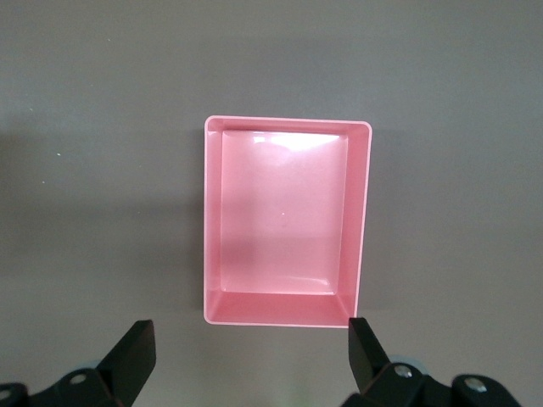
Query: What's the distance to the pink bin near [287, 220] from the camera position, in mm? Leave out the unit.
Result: 592
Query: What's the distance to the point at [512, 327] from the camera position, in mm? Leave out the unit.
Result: 627
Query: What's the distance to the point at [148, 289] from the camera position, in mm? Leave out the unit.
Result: 614
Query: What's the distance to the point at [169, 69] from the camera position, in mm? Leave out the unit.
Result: 551
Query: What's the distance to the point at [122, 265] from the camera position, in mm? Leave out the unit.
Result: 606
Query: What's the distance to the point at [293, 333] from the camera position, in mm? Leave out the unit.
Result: 628
